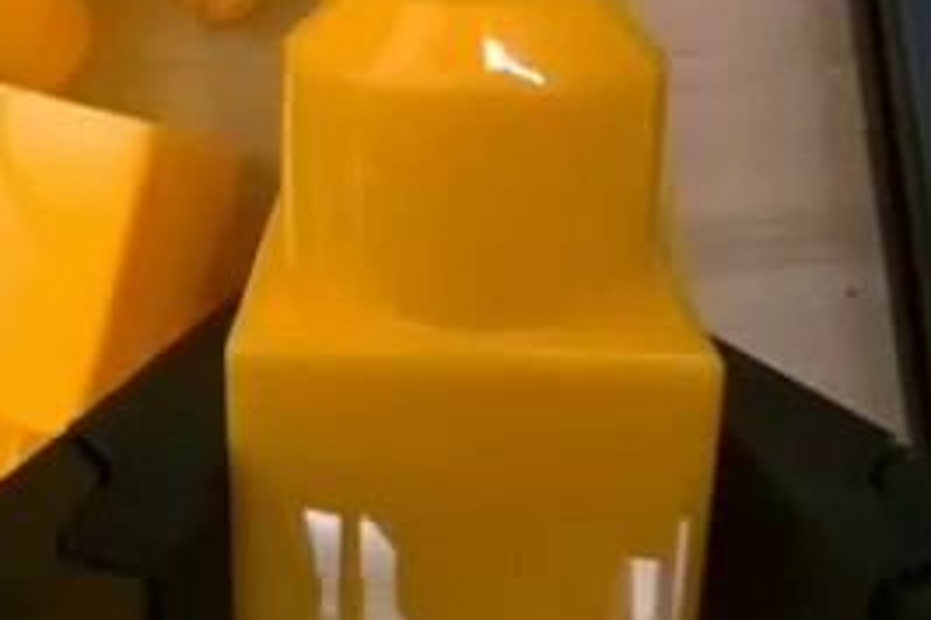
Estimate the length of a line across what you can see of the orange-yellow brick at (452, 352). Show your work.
Real size ≈ 3.2 cm
Edges: (225, 352), (715, 352)
Size in pixels = 715 - 225 = 490 px
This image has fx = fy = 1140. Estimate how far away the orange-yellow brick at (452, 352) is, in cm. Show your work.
Depth = focal length · real size / size in pixels = 1140 · 3.2 / 490 = 7.4 cm
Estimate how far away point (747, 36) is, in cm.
18.8
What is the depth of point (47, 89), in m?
0.18
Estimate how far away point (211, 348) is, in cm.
9.1
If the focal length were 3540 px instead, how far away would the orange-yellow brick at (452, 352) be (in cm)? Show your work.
Depth = focal length · real size / size in pixels = 3540 · 3.2 / 490 = 23.1 cm
